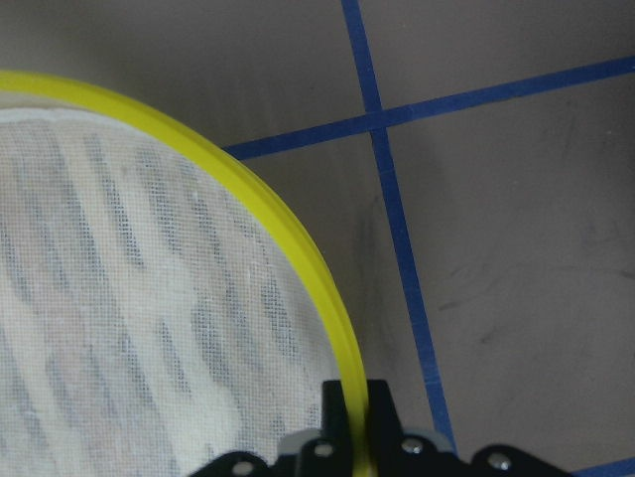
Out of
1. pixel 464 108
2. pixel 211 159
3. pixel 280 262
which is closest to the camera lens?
pixel 211 159

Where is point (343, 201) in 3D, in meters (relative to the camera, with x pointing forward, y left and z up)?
(0.277, -0.012, 0.021)

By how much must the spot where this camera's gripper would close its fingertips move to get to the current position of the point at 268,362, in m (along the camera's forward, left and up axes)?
(0.022, 0.033, 0.010)

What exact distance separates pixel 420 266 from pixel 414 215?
0.031m

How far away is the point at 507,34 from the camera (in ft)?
0.903

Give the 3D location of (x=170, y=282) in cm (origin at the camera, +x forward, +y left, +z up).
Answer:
(18.5, 6.2, -1.9)

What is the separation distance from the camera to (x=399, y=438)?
117 millimetres

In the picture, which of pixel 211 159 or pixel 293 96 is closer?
pixel 211 159

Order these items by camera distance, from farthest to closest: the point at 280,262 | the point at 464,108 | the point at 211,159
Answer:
the point at 464,108 → the point at 280,262 → the point at 211,159

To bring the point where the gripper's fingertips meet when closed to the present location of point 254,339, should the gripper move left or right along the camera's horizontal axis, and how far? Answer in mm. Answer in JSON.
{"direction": "left", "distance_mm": 38}

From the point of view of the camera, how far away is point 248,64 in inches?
10.85

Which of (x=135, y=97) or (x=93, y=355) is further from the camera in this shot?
(x=135, y=97)

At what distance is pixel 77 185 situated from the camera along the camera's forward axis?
18.2 centimetres

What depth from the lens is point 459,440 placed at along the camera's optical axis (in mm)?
278

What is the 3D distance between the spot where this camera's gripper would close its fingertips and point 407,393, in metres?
0.129

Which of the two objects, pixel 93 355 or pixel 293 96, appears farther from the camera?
pixel 293 96

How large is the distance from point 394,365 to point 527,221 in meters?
0.118

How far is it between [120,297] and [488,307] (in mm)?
205

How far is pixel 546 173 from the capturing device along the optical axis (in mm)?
276

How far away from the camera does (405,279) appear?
0.277 m

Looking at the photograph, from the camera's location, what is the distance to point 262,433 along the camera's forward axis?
7.14 inches

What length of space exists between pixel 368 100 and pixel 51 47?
0.194 metres

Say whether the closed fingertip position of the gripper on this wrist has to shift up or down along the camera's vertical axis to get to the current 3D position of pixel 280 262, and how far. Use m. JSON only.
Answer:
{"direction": "up", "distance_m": 0.050}

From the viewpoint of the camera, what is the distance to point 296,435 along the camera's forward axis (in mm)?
122

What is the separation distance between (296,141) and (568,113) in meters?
0.165

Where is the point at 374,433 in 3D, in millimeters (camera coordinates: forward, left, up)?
(123, -14, -53)

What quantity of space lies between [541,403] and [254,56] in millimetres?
272
